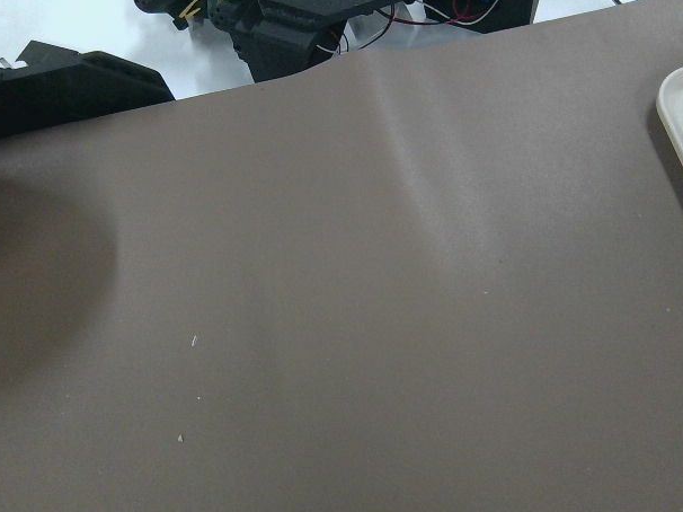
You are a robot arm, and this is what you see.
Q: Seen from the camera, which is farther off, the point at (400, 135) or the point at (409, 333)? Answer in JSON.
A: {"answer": "point at (400, 135)"}
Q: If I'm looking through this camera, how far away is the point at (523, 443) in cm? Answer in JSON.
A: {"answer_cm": 29.6}
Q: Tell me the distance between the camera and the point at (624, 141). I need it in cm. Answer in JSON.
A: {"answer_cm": 36.2}
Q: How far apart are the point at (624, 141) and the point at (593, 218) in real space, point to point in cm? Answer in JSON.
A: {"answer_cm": 6.6}
